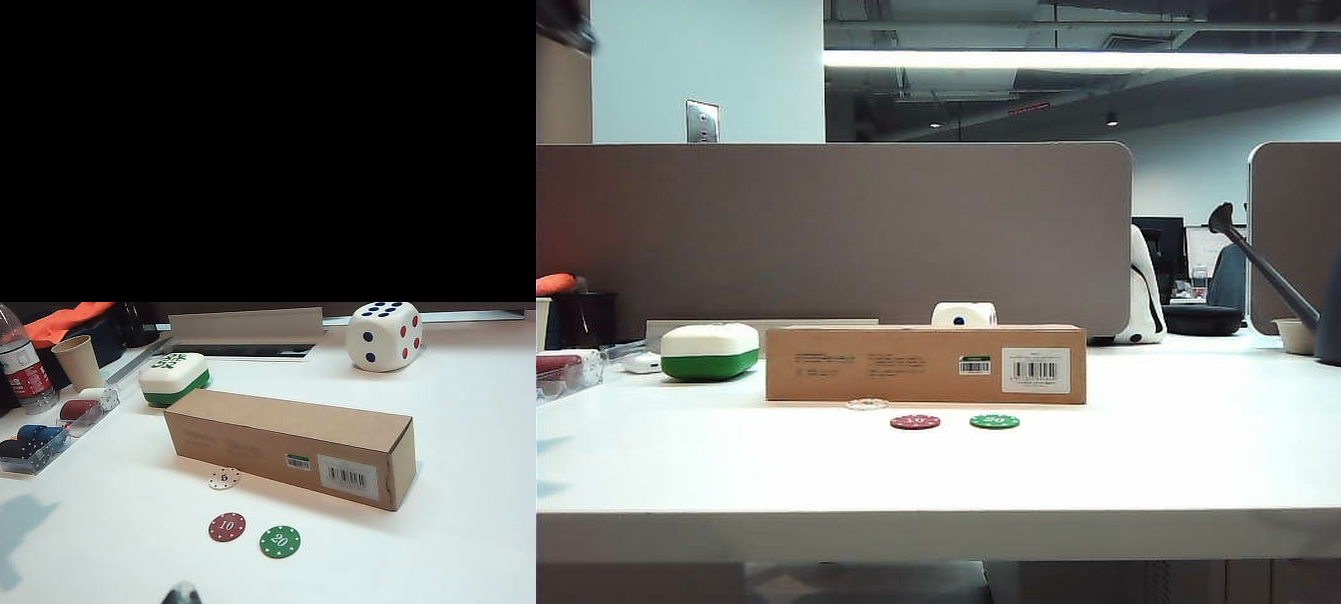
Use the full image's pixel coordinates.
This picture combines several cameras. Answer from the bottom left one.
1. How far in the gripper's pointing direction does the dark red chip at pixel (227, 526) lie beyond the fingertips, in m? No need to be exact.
0.27 meters in the pointing direction.
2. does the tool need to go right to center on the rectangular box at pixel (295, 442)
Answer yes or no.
Yes
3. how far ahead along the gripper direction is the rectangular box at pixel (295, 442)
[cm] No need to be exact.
I'd say 32 centimeters.
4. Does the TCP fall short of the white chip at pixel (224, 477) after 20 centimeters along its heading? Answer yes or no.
Yes
